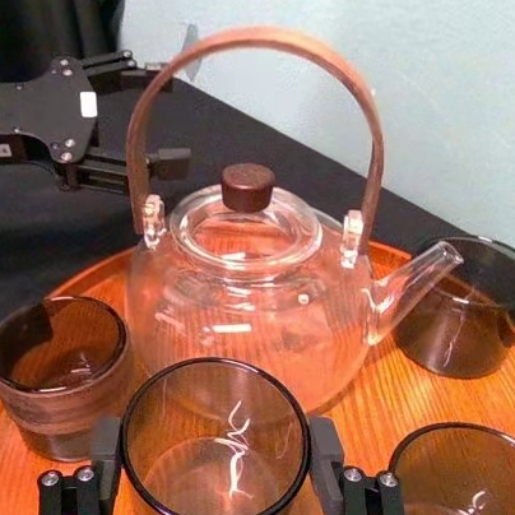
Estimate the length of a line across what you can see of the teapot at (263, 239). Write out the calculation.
Physical size ~ 18.6 cm
Edges: (168, 66), (344, 388)
Size in pixels = sqrt((344 - 168)**2 + (388 - 66)**2) = 367 px
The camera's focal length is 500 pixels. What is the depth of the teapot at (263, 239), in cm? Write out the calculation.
Depth = focal length * physical size / size in pixels = 500 * 18.6 / 367 = 25.3 cm
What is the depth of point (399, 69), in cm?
44.0
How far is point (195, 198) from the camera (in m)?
0.277
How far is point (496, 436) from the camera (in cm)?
19.7
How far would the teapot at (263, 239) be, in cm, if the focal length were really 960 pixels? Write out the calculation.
Depth = focal length * physical size / size in pixels = 960 * 18.6 / 367 = 48.7 cm
